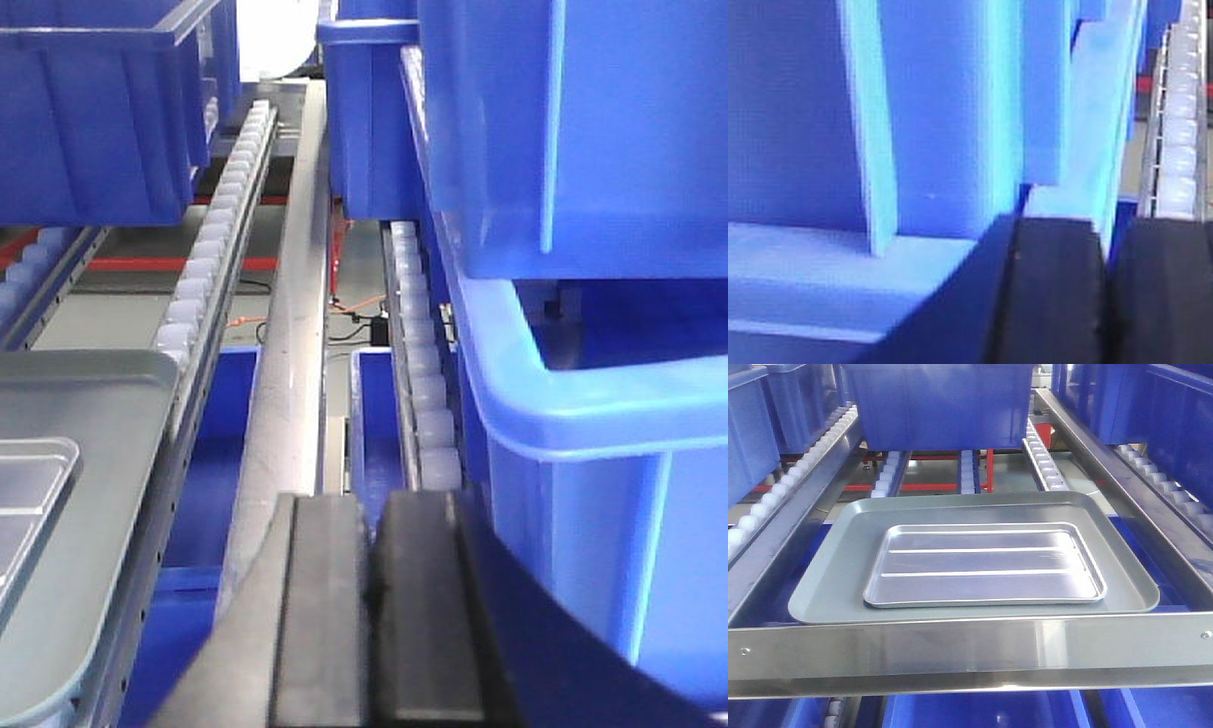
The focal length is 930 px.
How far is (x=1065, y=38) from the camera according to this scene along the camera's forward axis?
0.703ft

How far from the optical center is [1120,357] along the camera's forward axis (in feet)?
0.30

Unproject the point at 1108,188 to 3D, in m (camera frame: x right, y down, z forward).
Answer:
(0.041, 0.002, 0.275)

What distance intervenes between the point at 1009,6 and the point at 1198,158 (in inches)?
15.37

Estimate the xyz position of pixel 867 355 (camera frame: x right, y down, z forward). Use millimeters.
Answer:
(-9, 15, 88)

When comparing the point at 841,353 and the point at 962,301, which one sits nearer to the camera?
the point at 962,301

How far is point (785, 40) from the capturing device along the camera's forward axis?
184mm

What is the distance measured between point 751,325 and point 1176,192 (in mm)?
303

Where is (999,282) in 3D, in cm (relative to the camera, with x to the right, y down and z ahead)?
(0.3, 1.1, 10.0)

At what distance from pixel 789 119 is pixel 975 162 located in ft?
0.13

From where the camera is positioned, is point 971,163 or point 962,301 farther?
point 971,163

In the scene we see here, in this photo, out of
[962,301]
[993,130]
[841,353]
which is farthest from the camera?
[841,353]

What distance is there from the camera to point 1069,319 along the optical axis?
0.313 feet

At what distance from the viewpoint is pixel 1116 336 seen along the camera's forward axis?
0.09m

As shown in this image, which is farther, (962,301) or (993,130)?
(993,130)

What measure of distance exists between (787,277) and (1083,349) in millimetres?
118

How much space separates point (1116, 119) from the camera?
10.59 inches

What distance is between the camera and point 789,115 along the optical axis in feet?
0.62

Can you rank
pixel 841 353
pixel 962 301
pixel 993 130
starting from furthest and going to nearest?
pixel 841 353, pixel 993 130, pixel 962 301

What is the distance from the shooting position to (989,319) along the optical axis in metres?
0.09

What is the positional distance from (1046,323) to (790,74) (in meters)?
0.11

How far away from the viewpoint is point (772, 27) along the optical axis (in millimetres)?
186
